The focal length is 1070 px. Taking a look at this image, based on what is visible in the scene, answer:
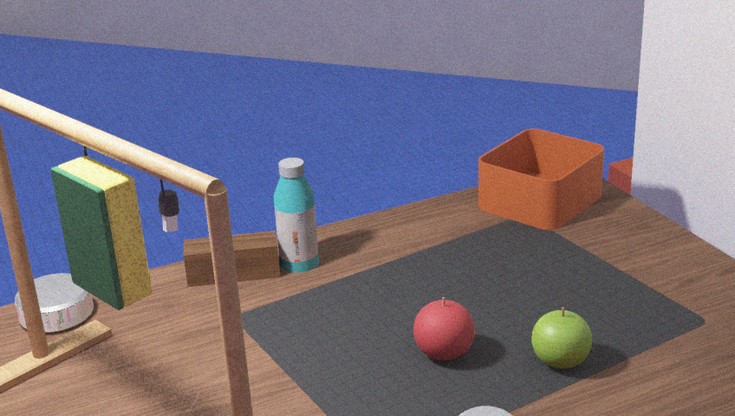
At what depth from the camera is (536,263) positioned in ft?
4.310

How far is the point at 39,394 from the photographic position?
1.119 meters

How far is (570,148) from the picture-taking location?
148.4 cm

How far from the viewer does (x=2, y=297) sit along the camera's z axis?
2.805m

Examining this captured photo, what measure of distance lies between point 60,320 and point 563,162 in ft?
2.336

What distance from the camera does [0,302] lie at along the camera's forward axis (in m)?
2.782

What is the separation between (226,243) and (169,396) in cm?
34.4

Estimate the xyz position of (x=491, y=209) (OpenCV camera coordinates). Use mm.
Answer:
(167, 2, 1436)

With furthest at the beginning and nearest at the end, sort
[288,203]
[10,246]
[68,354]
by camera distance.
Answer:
[288,203] → [68,354] → [10,246]

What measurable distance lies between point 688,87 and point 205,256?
0.705 metres

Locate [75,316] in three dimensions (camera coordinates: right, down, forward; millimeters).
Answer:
(-333, 124, 1224)

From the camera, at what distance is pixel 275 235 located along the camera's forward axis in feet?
4.324

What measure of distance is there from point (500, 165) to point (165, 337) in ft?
1.749

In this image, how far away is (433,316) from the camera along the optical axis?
111.5 cm

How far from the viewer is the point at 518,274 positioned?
1.293 meters

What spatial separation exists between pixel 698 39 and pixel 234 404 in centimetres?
87.7

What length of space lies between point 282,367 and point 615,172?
5.644ft

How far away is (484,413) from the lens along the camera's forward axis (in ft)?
2.767

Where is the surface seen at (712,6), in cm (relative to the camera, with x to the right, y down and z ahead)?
(45.2, -26.4, 140.5)

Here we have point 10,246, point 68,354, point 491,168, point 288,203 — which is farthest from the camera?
point 491,168

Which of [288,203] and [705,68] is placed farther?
[705,68]

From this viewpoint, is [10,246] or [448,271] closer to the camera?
[10,246]

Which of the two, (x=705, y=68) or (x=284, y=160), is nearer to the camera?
(x=284, y=160)
